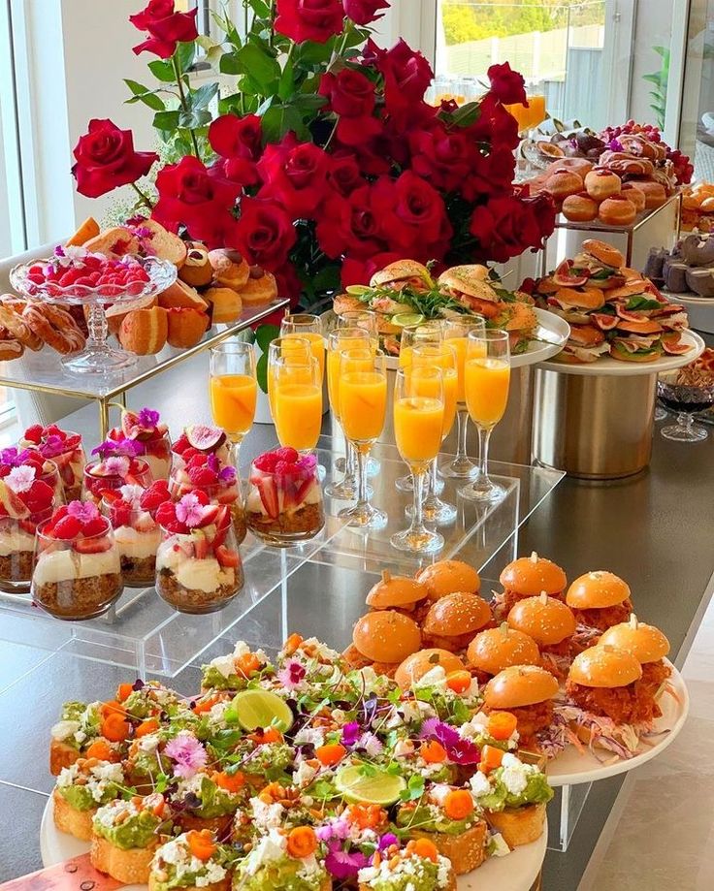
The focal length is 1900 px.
Operator: What depth would a depth sensor at the camera report for the slider bun at [604, 667]? Round it.
Robot: approximately 1.7 metres
Operator: How long is the champagne flute at [419, 444] physically? Round it.
Robot: approximately 0.2 metres
Operator: How far from the lime slice at [369, 785] is the strawberry dessert at [77, 563]? Round it.
Robot: approximately 0.3 metres
Operator: Does a 0.06 metres opening suffice to grasp the strawberry dessert at [77, 563] across its width? Reply YES or NO.
Robot: NO
